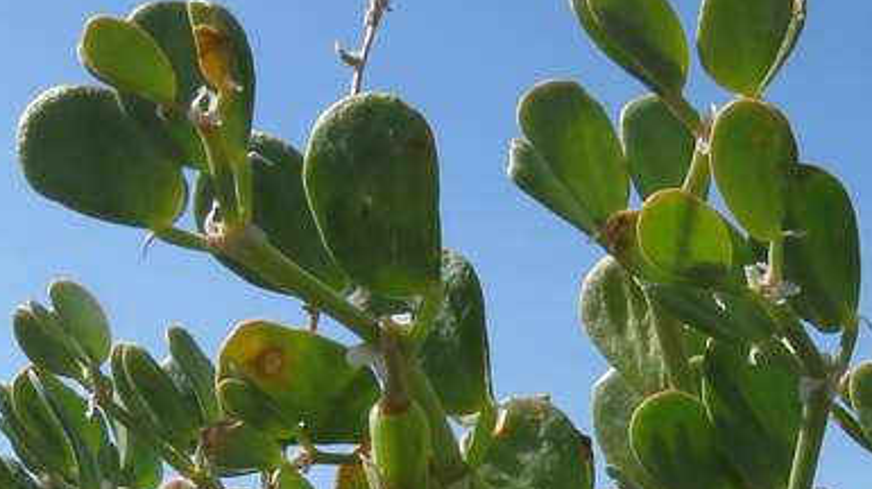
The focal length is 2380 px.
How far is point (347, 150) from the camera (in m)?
0.33
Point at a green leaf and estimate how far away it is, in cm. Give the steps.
Location: (377, 191)
Endpoints: (356, 93), (402, 299)
Span in pixels = √((402 − 356)² + (299 − 93)²) = 211 px
Real span ≈ 2.9 cm
Distance = focal length × real span / span in pixels = 2380 × 2.9 / 211 = 32.7 cm
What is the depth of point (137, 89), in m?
0.34
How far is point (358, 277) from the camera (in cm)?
33.7
